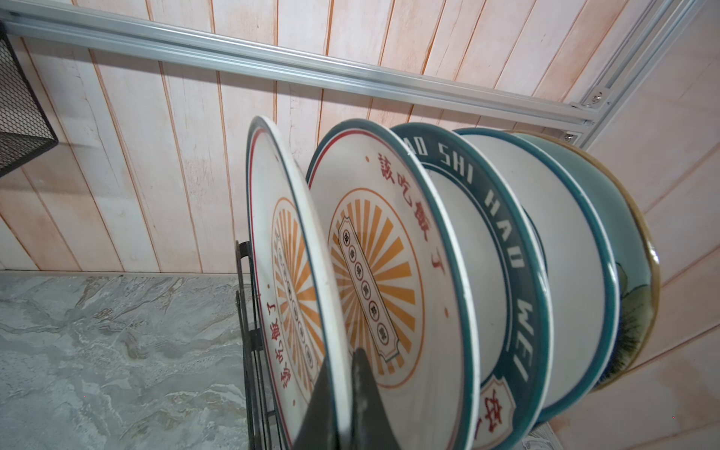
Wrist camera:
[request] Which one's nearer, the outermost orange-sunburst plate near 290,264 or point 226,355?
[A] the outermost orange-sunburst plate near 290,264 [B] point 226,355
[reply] [A]
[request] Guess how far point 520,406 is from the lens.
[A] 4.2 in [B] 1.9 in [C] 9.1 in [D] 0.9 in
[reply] [A]
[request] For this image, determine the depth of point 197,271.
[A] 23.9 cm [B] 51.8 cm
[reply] [B]
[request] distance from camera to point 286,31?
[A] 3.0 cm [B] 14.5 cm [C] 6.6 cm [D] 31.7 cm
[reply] [D]
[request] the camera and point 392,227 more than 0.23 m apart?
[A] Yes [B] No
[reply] [B]
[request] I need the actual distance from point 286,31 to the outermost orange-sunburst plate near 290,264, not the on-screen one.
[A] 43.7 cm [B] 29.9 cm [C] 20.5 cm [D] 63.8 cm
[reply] [B]
